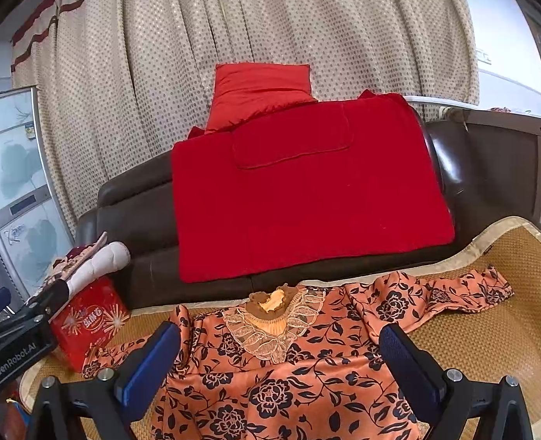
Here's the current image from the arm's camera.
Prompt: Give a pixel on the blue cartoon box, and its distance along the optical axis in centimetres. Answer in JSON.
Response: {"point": null, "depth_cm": null}

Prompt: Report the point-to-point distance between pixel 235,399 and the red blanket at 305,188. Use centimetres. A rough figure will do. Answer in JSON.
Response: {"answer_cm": 55}

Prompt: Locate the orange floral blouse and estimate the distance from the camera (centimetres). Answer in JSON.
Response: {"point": [285, 387], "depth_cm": 31}

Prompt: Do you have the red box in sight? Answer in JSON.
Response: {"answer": true}

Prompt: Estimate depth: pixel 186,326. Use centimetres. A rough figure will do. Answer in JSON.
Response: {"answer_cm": 53}

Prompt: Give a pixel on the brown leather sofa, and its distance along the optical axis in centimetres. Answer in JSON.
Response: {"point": [137, 219], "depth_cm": 80}

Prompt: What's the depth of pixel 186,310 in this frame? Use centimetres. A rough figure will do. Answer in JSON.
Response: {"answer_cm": 58}

